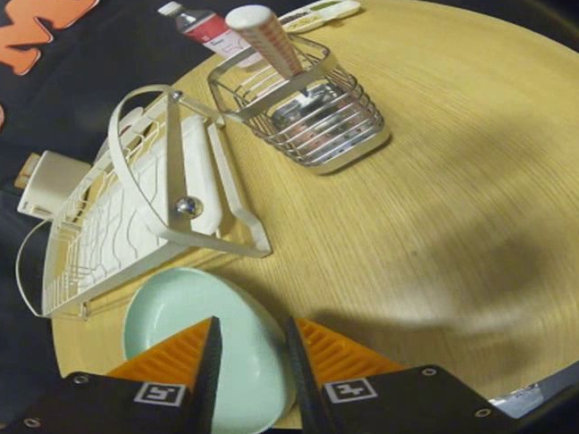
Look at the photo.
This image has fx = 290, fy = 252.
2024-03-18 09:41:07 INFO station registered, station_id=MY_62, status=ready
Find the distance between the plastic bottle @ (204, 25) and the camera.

29.9 centimetres, roughly.

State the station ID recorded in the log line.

The station ID is MY_62.

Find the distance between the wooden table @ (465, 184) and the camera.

It's 17.1 centimetres away.

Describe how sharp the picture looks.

Slightly soft and grainy

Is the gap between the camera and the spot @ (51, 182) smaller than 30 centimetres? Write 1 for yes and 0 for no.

0

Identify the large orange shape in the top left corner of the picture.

A letter M

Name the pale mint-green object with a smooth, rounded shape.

A bowl or basin

